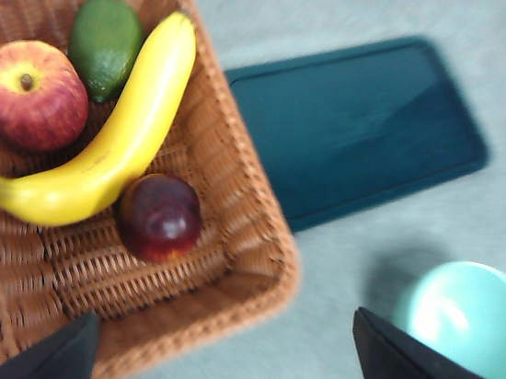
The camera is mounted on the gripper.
the plum at column 159, row 218 grip opening: 0.059m
more remote of the basket at column 239, row 267 and the plum at column 159, row 218: the basket
